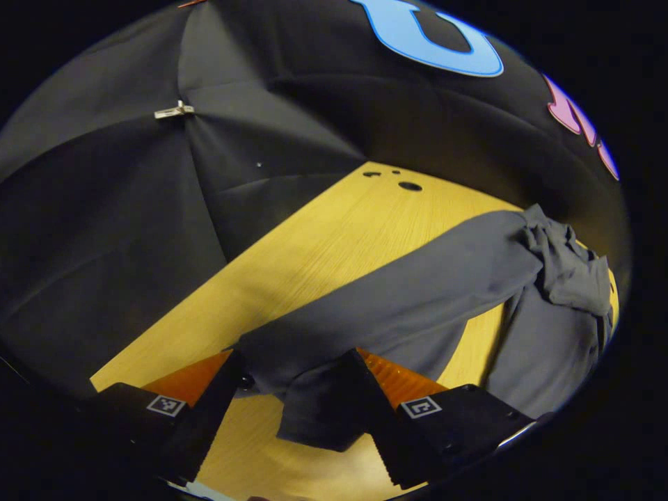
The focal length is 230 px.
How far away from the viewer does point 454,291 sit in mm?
218

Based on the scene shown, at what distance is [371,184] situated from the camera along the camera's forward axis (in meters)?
0.44

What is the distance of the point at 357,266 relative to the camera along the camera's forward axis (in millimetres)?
253

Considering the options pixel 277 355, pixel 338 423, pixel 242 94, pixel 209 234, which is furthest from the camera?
pixel 209 234

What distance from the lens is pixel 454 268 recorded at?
245 mm

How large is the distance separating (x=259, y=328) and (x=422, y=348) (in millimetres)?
148

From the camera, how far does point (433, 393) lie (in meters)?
0.08

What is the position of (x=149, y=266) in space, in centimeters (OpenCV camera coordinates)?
(-43.9, 4.3, 39.8)

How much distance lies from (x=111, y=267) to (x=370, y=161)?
0.72m

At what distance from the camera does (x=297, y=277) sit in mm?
237

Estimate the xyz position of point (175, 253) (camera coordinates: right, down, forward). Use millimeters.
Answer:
(-394, 7, 457)

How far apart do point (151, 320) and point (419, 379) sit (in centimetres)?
64.6

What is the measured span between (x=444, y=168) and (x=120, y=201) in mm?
746

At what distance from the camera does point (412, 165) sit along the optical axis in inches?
20.08

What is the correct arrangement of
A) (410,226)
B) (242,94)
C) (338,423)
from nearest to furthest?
(338,423) → (410,226) → (242,94)

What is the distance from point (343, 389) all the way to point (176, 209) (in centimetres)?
53.0

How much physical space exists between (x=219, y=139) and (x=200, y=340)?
49.6cm

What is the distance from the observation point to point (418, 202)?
0.38 meters

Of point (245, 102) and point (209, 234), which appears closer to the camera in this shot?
point (245, 102)

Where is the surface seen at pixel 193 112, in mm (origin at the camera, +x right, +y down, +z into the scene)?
(-306, -377, 345)

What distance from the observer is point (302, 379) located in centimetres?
14.3

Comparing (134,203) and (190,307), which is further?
(134,203)

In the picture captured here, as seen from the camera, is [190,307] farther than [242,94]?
No
